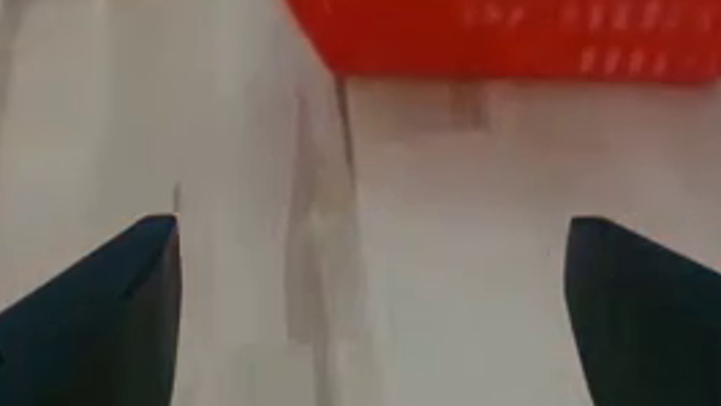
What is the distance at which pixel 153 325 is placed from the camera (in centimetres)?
9.0

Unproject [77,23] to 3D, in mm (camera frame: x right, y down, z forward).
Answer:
(-128, -81, 382)

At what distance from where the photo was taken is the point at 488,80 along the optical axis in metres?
0.35

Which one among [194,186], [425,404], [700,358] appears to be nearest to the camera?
[700,358]

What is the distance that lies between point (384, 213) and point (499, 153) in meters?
0.05

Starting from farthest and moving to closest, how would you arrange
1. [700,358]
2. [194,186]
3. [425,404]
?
[194,186]
[425,404]
[700,358]

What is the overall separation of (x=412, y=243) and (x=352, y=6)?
0.276ft

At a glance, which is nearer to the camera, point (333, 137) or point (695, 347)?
point (695, 347)

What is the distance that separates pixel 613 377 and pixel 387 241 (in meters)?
0.21

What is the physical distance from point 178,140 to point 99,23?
0.08 metres

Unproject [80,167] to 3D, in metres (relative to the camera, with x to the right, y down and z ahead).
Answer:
(-0.110, -0.014, 0.337)

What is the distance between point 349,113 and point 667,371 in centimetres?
26.5

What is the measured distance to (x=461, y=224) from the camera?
314 millimetres

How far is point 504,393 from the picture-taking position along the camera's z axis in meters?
0.28

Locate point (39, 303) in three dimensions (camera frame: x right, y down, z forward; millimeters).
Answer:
(-29, 9, 79)

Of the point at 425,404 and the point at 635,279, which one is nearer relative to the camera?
the point at 635,279

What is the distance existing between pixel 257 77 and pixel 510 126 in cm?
10.4

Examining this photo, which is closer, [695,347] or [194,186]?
[695,347]

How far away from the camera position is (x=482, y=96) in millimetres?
344

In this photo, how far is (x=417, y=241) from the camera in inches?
12.25

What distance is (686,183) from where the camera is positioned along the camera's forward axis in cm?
31.8

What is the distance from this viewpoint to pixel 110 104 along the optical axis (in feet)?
1.16

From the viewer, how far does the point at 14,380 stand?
0.07 metres
